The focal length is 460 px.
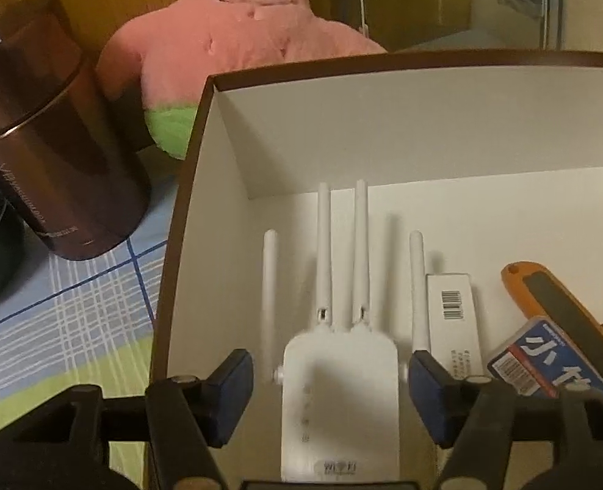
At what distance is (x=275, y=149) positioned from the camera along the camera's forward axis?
31.4cm

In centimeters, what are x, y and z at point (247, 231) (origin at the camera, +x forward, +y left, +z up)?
(32.5, 3.9, 1.0)

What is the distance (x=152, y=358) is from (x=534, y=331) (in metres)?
0.196

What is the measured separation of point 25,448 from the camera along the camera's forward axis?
6.4 centimetres

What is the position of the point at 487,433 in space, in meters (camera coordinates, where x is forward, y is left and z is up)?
(0.075, -0.035, -0.036)

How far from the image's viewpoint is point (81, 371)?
285mm

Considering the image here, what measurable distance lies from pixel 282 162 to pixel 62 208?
0.169 metres

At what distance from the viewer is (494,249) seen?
29.7 cm

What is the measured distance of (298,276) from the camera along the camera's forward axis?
0.306 m

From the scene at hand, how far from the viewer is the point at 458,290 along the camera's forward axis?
24.0cm

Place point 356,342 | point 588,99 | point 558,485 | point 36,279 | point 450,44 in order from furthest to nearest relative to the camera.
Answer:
point 450,44 → point 36,279 → point 588,99 → point 356,342 → point 558,485

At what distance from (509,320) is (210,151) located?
0.210 meters

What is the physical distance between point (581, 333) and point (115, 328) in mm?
310

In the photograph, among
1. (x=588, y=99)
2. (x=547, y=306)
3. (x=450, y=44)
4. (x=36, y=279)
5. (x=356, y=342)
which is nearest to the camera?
(x=356, y=342)

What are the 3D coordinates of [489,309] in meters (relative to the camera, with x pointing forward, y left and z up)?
(0.270, -0.119, -0.041)

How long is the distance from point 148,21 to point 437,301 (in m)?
0.287

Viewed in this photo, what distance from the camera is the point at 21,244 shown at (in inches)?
13.71

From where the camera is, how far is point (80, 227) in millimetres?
323

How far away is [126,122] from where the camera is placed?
1.162 feet

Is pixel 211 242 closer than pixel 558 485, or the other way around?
pixel 558 485

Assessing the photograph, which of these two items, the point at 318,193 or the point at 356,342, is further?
the point at 318,193

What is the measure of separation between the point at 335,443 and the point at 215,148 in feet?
0.583

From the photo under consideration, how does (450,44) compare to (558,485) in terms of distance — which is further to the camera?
(450,44)
